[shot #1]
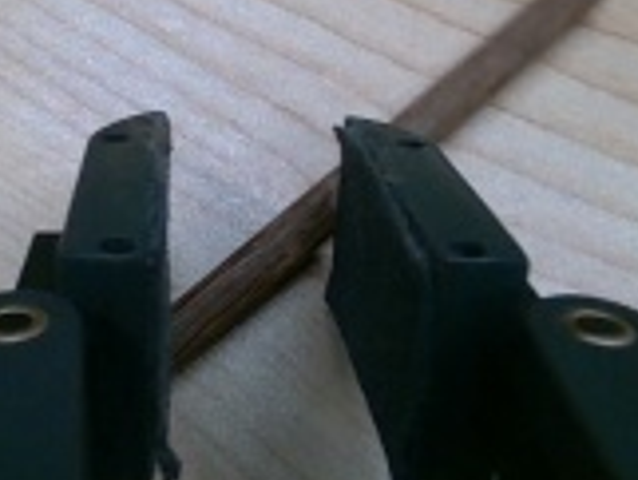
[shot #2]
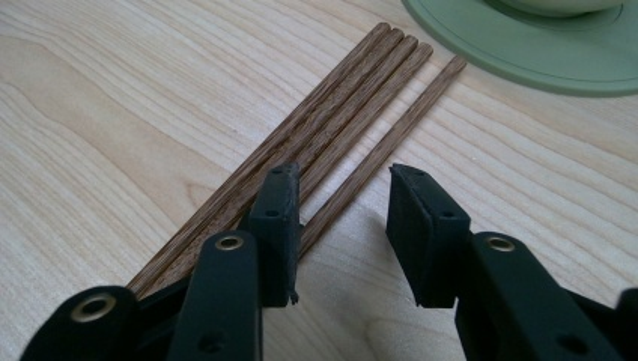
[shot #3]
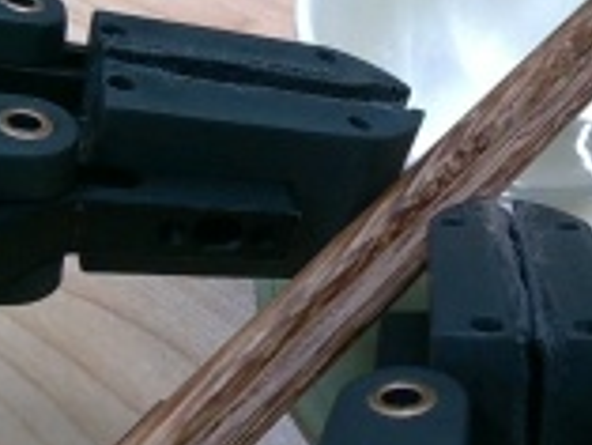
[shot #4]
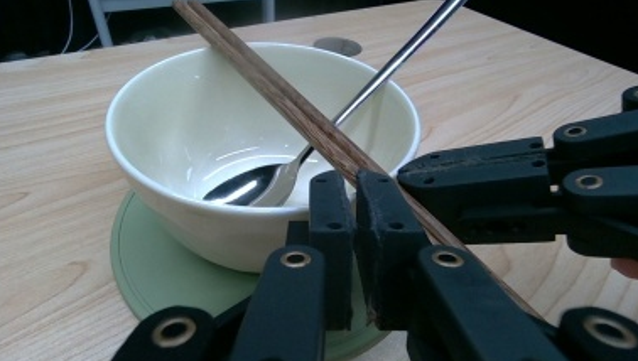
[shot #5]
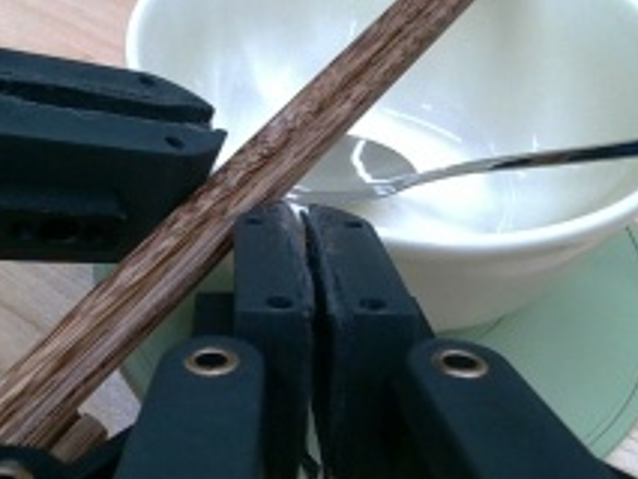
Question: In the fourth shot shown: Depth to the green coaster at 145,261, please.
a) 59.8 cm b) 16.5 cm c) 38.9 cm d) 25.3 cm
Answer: b) 16.5 cm

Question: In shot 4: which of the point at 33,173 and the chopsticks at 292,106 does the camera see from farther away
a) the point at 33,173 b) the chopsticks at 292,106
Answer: a) the point at 33,173

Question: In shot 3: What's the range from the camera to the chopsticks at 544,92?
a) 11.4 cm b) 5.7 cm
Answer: a) 11.4 cm

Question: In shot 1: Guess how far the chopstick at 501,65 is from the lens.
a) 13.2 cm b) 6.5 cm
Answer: a) 13.2 cm

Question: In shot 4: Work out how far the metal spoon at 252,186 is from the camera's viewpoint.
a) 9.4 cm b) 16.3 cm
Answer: b) 16.3 cm

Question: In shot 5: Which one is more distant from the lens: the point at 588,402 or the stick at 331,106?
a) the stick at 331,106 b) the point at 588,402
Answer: b) the point at 588,402

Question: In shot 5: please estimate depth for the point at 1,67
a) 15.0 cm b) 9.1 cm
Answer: b) 9.1 cm

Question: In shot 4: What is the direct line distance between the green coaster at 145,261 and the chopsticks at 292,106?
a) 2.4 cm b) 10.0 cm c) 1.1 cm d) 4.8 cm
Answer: b) 10.0 cm

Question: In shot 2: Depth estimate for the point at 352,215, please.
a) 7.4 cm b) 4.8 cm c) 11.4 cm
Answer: c) 11.4 cm

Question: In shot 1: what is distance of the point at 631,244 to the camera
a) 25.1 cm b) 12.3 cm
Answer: b) 12.3 cm

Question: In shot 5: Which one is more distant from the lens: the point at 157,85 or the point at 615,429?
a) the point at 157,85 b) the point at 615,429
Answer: b) the point at 615,429

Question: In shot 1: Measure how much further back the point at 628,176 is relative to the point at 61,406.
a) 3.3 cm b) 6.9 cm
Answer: b) 6.9 cm

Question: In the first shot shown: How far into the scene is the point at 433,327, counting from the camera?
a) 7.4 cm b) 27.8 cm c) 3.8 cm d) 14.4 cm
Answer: a) 7.4 cm

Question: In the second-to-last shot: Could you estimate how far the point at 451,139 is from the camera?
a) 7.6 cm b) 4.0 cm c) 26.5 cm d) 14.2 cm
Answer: c) 26.5 cm

